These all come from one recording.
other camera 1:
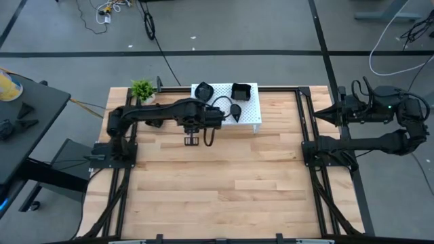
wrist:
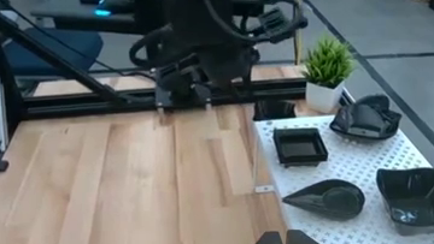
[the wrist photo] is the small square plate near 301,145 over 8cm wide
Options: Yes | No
No

